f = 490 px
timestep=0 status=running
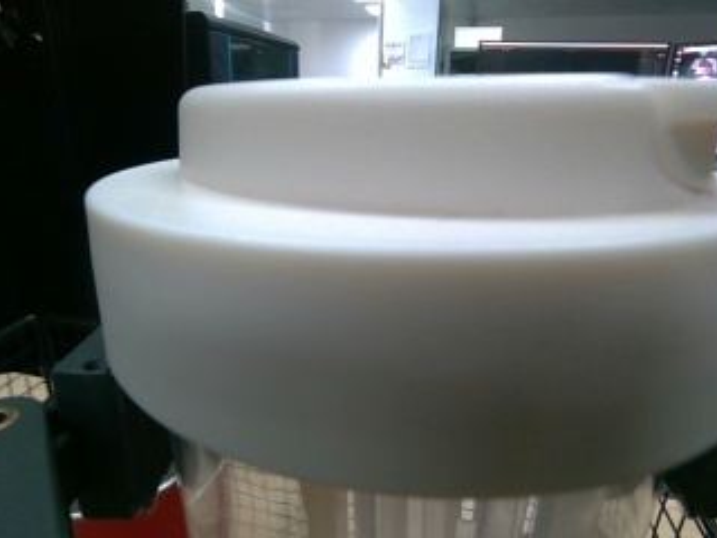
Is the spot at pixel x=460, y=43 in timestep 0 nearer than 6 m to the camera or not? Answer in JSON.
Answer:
{"answer": true}
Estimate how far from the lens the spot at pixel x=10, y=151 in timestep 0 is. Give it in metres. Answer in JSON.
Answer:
{"answer_m": 1.21}
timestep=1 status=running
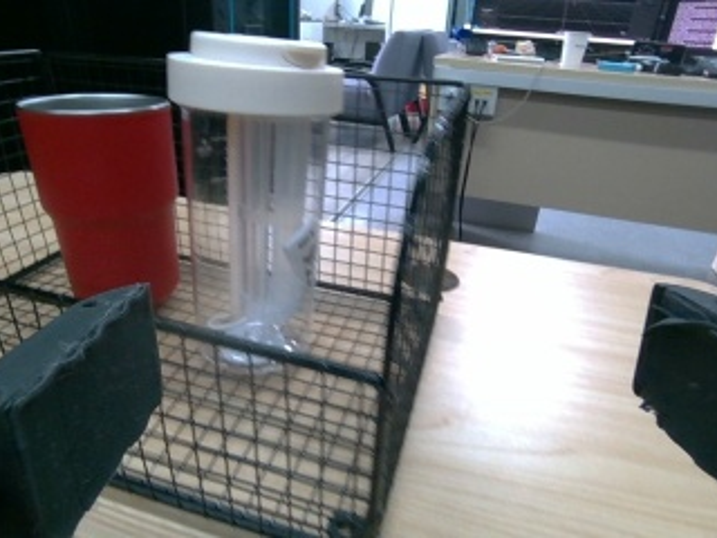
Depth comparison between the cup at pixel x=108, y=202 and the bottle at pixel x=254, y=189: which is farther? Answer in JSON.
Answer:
{"answer": "cup"}
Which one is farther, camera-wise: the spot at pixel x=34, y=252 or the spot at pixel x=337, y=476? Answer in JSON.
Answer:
{"answer": "spot at pixel x=34, y=252"}
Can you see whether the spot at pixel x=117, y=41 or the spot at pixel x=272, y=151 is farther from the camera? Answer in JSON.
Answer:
{"answer": "spot at pixel x=117, y=41"}
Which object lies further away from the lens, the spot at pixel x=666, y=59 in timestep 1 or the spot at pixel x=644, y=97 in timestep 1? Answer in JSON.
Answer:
{"answer": "spot at pixel x=666, y=59 in timestep 1"}
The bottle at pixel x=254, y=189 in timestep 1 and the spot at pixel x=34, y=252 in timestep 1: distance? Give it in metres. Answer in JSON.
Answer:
{"answer_m": 0.31}
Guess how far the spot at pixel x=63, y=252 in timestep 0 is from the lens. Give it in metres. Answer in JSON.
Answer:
{"answer_m": 1.30}
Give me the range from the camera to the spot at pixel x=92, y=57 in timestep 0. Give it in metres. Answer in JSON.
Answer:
{"answer_m": 1.20}
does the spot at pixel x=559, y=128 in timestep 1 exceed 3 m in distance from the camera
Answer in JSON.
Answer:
{"answer": false}
